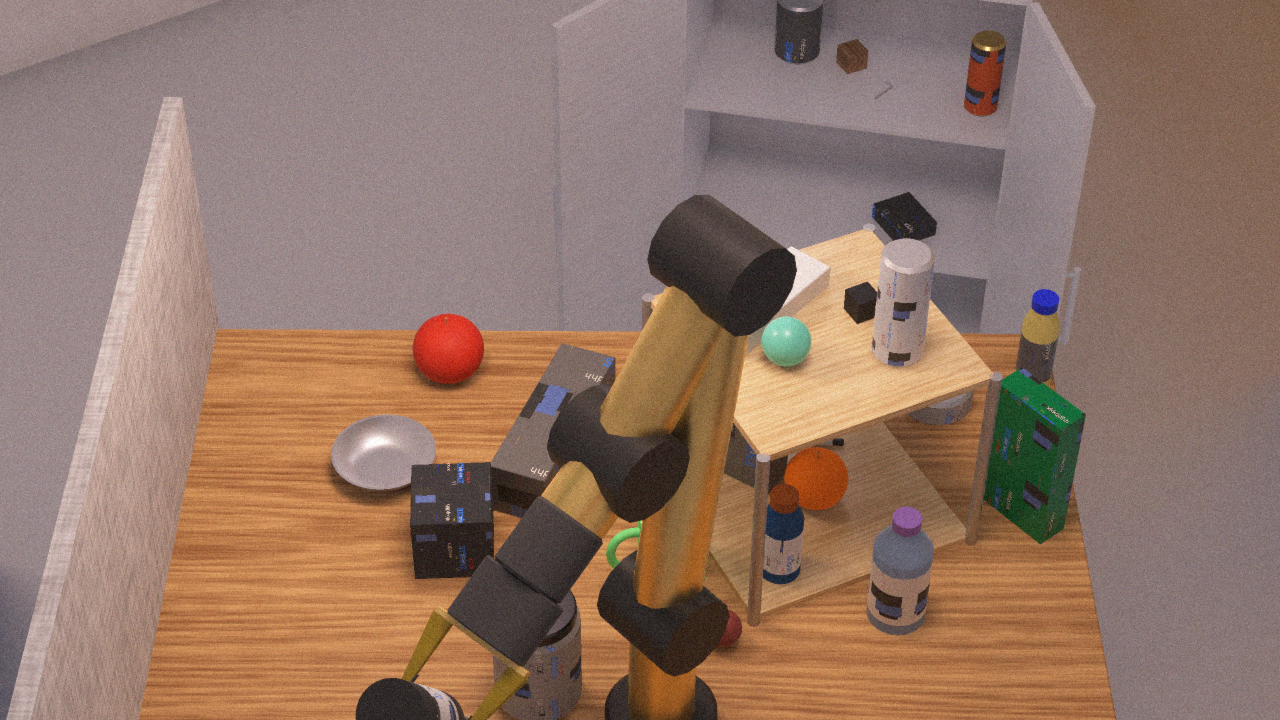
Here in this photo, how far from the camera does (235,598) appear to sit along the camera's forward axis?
245.1 centimetres

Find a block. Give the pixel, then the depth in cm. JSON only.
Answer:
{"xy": [860, 302], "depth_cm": 238.5}

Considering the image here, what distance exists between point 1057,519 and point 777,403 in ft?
1.280

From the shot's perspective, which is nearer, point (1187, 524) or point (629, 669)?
point (629, 669)

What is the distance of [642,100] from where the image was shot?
11.803 feet

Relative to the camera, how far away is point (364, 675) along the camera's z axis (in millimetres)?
2377

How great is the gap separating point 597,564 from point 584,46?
116.4cm

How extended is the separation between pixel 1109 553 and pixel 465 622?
1.942 m

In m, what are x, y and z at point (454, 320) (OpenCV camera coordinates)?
(-0.214, -0.046, 2.660)

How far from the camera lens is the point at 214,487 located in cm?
256.9

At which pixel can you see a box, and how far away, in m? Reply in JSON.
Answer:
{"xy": [451, 518], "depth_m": 2.420}

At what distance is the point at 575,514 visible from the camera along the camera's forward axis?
6.576 feet

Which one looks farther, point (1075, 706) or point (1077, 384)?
point (1077, 384)

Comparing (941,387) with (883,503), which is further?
(883,503)

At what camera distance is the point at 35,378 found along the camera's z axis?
4001mm

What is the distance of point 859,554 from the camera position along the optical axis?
2.489 metres

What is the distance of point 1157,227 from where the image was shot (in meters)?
4.312

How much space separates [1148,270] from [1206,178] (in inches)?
12.17

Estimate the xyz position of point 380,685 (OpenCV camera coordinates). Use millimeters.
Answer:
(-215, 270, 1914)
